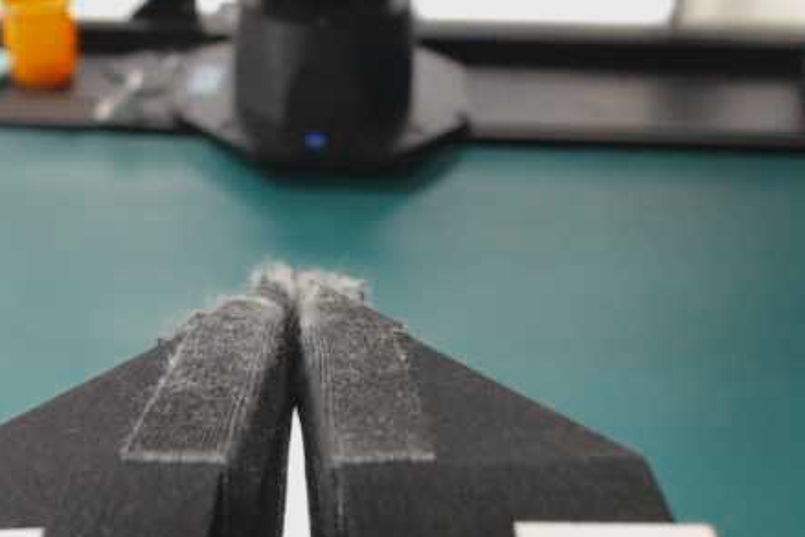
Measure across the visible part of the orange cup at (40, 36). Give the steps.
True span ~ 5.0 cm
Edges: (0, 36), (76, 36)
Span in the image = 76 - 0 = 76 px
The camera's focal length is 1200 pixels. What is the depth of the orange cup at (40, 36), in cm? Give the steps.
Depth = focal length * true span / span in the image = 1200 * 5.0 / 76 = 78.9 cm
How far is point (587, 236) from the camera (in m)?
0.704
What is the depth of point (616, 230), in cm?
71.2
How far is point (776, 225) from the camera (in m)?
0.725
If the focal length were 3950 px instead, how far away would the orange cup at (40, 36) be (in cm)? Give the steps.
Depth = focal length * true span / span in the image = 3950 * 5.0 / 76 = 259.9 cm
